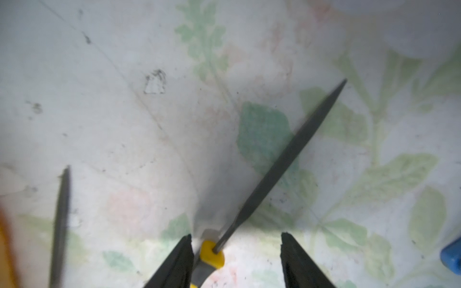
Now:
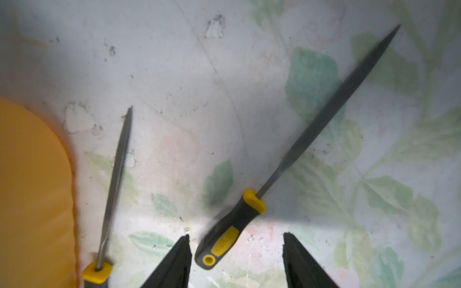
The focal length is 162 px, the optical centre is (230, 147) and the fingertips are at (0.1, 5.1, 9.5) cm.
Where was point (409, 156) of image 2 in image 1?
[362, 200]
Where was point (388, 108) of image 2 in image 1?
[339, 158]
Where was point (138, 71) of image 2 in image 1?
[71, 130]
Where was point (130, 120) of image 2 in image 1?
[68, 180]
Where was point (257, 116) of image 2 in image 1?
[209, 170]
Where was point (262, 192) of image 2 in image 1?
[220, 245]
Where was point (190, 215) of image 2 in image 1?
[148, 269]
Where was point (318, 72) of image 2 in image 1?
[269, 126]
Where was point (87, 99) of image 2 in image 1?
[14, 160]
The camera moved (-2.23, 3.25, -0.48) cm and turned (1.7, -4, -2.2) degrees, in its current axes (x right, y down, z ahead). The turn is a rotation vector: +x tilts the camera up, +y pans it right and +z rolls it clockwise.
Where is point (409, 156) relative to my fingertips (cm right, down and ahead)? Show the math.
In image 1: (362, 200)
Lens distortion: small
With the camera's turn undone = (362, 200) rotated by (-1.7, 4, 2.2) degrees = (381, 215)
Parallax in y = 215 - 156 = 59 px
Pixels from centre = 215 - 147 = 68 px
Depth = (focal length * move down - pixels from centre * move ahead) / parallax = (162 * 3.25 - 68 * (-0.48)) / 59 = (526.5 - (-32.64)) / 59 = 559.14 / 59 = 9.5 cm
Right of the camera = (x - centre x) * depth / focal length = (409 - 230) * 9.5 / 162 = 10.5 cm
Down from the camera = (y - centre y) * depth / focal length = (156 - 147) * 9.5 / 162 = 0.5 cm
From the fingertips = (right, down, depth) - fingertips = (10.5, 0.5, 9.5) - (0.1, 5.1, 9.5) = (10.4, -4.6, 0.0) cm
Is that point where the fingertips would close? no
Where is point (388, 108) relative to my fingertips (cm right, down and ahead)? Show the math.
In image 1: (339, 158)
Lens distortion: small
With the camera's turn undone = (339, 158) rotated by (-1.7, 4, 2.2) degrees = (356, 168)
Parallax in y = 168 - 108 = 60 px
Pixels from centre = 168 - 147 = 21 px
Depth = (focal length * move down - pixels from centre * move ahead) / parallax = (162 * 3.25 - 21 * (-0.48)) / 60 = (526.5 - (-10.08)) / 60 = 536.58 / 60 = 8.9 cm
Right of the camera = (x - centre x) * depth / focal length = (388 - 230) * 8.9 / 162 = 8.7 cm
Down from the camera = (y - centre y) * depth / focal length = (108 - 147) * 8.9 / 162 = -2.1 cm
From the fingertips = (right, down, depth) - fingertips = (8.7, -2.1, 8.9) - (0.1, 5.1, 9.5) = (8.6, -7.2, -0.6) cm
Is that point where the fingertips would close? no
